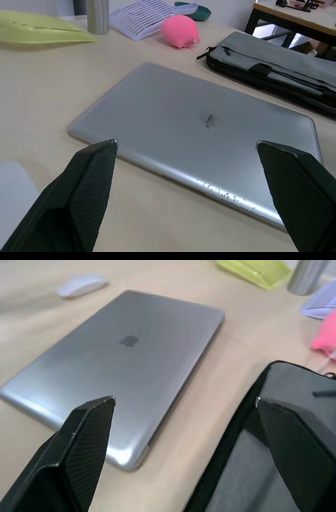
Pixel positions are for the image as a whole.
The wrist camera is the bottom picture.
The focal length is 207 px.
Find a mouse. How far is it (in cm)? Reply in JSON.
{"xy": [82, 285], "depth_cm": 44.4}
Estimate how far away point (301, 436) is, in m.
0.07
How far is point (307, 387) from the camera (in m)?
0.24
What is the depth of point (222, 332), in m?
0.34
